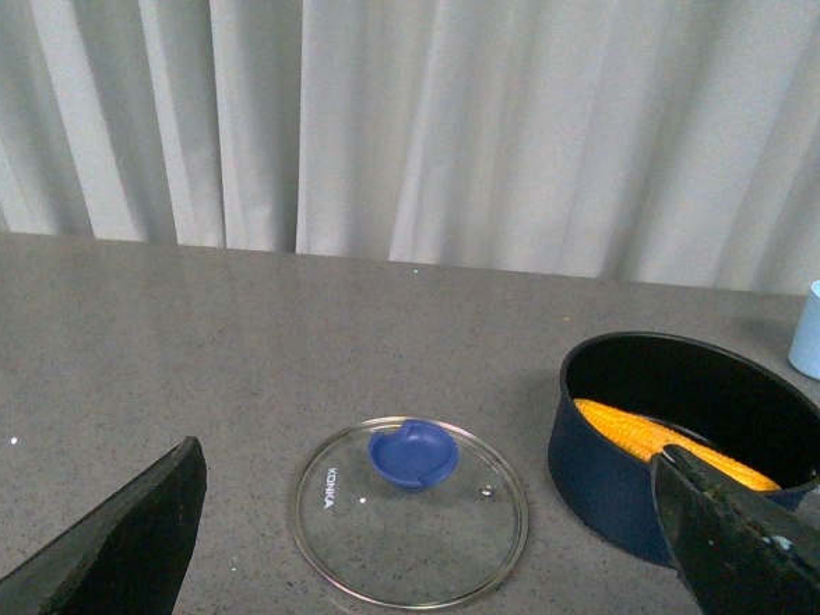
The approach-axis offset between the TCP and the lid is 203 millimetres.
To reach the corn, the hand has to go right.
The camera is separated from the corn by 381 millimetres.
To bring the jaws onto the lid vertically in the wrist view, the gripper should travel 231 millimetres down.
